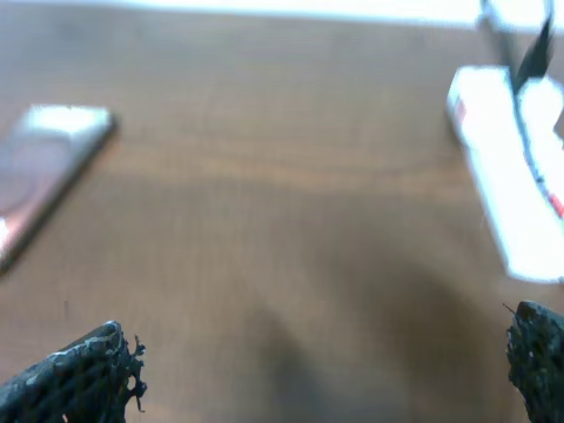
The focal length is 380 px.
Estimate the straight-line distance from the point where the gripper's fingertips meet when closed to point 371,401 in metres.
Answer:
0.108

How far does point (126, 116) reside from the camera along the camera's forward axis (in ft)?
1.109

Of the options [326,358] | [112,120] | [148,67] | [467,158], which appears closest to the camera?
[326,358]

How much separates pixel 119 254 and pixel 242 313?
0.088 metres

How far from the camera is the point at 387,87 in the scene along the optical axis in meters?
0.371

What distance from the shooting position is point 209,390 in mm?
185

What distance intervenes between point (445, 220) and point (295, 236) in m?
0.104

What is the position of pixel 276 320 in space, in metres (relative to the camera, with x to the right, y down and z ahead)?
(-0.002, 0.059, 0.208)

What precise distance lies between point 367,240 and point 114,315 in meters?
0.153

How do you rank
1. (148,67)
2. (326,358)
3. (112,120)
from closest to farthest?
(326,358), (112,120), (148,67)

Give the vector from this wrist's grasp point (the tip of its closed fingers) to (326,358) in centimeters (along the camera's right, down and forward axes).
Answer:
(1.7, 4.1, 9.8)

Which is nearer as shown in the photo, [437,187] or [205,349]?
[205,349]

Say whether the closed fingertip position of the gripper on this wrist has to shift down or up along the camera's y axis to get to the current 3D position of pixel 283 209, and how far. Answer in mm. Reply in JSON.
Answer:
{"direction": "up", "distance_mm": 36}

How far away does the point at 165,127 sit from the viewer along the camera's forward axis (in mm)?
327

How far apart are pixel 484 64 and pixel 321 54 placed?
0.182m

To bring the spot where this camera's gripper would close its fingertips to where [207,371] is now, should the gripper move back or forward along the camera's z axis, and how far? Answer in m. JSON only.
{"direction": "forward", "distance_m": 0.096}

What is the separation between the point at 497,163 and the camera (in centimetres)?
25.7

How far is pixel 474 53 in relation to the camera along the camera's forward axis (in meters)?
0.424

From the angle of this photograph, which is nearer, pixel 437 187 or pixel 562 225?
pixel 562 225

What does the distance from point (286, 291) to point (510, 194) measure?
0.157 metres

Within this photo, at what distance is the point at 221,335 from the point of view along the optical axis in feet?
0.666

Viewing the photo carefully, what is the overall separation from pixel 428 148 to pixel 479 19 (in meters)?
0.308

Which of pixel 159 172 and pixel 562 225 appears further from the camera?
pixel 159 172

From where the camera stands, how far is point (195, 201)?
26.8 cm

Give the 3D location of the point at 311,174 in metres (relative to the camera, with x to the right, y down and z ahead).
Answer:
(0.023, -0.028, 0.285)

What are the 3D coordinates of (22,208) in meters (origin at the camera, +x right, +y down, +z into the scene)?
(-0.170, -0.002, 0.260)

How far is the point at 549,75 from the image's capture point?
0.393m
